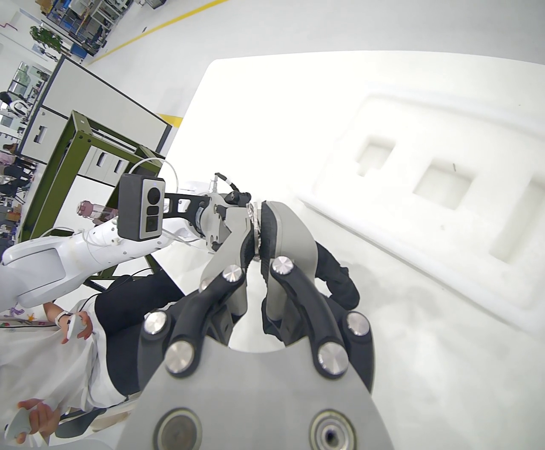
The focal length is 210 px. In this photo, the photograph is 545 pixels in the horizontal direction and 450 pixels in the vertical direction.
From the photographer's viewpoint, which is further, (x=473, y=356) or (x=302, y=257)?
(x=473, y=356)

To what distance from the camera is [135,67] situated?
10.101ft

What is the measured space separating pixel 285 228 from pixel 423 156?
0.258m

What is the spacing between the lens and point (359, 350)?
6.2cm

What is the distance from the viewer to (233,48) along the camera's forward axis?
1.830m

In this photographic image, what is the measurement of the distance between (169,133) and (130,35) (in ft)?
12.095

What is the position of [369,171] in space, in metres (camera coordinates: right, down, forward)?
(0.145, -0.064, 0.282)

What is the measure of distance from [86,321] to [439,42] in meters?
1.902

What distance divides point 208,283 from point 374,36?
1.614 m

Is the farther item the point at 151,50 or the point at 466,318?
the point at 151,50

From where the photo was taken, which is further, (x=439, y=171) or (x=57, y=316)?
(x=57, y=316)

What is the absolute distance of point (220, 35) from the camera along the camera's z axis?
200.0cm

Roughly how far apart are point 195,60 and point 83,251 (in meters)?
2.559

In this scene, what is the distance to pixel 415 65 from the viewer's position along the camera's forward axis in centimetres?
30.0

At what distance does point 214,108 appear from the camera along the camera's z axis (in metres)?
0.556

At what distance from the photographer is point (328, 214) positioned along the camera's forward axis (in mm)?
298

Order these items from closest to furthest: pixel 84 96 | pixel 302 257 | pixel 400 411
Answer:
pixel 302 257 → pixel 400 411 → pixel 84 96

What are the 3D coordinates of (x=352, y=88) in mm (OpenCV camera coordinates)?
(153, -229, 352)

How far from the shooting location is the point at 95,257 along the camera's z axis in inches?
13.16

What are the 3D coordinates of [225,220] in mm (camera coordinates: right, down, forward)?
(-45, 4, 218)

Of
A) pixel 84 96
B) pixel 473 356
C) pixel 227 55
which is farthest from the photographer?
pixel 227 55

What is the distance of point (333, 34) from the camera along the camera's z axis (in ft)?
4.134

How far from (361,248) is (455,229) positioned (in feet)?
0.377
